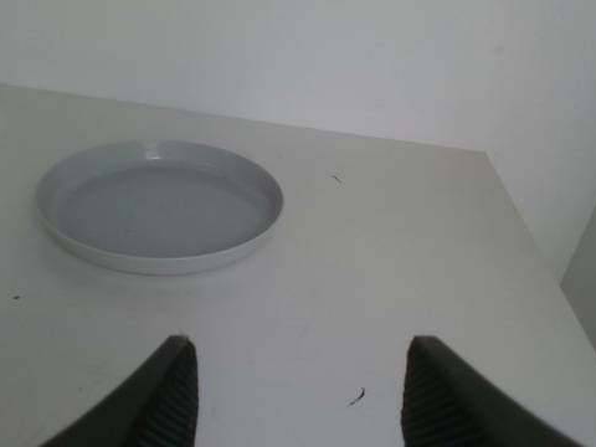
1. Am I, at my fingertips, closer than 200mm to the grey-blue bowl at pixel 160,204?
No
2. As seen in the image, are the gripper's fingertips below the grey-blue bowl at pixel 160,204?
Yes
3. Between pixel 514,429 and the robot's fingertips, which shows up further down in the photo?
Pixel 514,429
